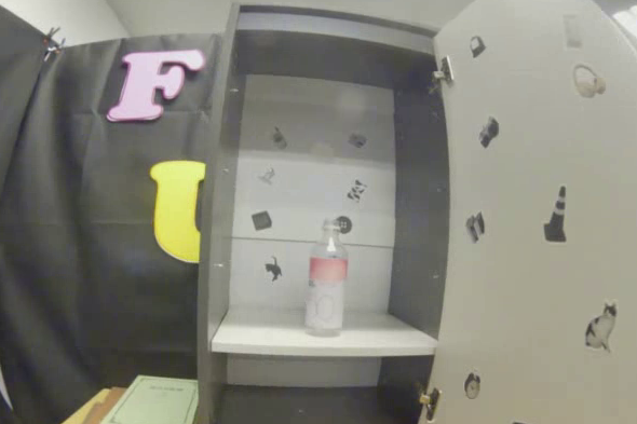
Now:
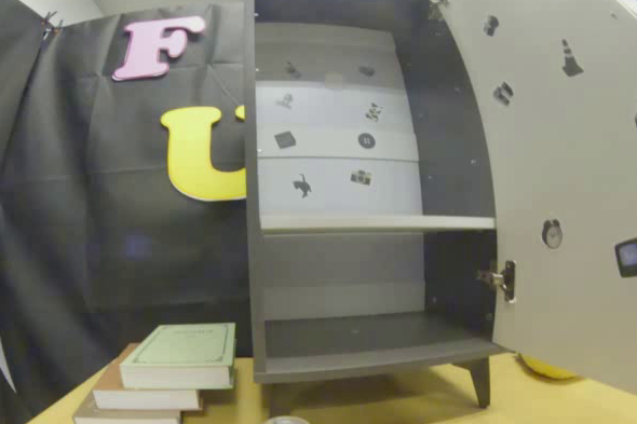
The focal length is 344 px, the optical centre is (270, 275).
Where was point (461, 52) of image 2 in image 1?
[449, 153]
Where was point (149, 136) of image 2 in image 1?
[139, 188]
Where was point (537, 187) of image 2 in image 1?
[478, 337]
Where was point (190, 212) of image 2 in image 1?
[174, 270]
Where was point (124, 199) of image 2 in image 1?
[113, 252]
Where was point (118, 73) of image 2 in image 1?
[112, 113]
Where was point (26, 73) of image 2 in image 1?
[24, 102]
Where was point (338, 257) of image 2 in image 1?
hidden
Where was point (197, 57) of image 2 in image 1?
[192, 100]
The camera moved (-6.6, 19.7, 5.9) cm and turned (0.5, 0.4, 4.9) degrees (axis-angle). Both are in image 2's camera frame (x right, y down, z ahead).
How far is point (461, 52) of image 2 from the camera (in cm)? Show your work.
In image 1: (449, 153)
Lens distortion: too large to triangulate
Depth ≈ 39.6 cm
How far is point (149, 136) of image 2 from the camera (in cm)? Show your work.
In image 1: (139, 188)
Lens distortion: too large to triangulate
Depth ≈ 82.5 cm
